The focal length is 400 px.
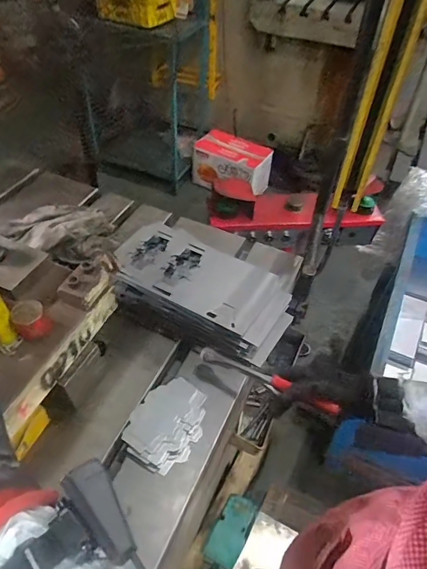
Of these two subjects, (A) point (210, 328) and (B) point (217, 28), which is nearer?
(A) point (210, 328)

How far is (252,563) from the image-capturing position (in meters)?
1.202

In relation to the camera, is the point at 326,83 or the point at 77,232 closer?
the point at 77,232

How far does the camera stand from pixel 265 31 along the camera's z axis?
234.2 cm

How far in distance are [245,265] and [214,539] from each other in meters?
0.852

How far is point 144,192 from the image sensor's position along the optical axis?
2847 mm

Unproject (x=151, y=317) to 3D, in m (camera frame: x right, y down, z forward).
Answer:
(-0.108, 0.057, 0.703)

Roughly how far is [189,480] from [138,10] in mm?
2307

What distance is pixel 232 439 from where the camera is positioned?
815mm

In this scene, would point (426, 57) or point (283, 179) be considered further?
point (283, 179)

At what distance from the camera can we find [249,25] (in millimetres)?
2311

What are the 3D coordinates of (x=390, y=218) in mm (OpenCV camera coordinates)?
(671, -252, 1525)

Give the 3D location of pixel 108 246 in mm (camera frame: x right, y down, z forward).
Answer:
(-212, -77, 811)

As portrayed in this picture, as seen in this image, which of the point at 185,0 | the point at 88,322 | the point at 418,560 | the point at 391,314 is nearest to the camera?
the point at 418,560

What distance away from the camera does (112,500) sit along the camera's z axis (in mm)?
293

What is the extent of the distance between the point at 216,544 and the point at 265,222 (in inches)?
36.97

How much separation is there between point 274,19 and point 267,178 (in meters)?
0.924

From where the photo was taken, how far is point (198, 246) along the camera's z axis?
73.2 cm

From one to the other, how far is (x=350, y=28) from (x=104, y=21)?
1.312 metres

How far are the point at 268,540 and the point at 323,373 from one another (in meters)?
0.857

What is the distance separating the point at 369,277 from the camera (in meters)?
1.605

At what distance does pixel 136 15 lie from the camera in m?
2.126

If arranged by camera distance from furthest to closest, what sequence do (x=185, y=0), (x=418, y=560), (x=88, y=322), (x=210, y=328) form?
(x=185, y=0) → (x=210, y=328) → (x=88, y=322) → (x=418, y=560)
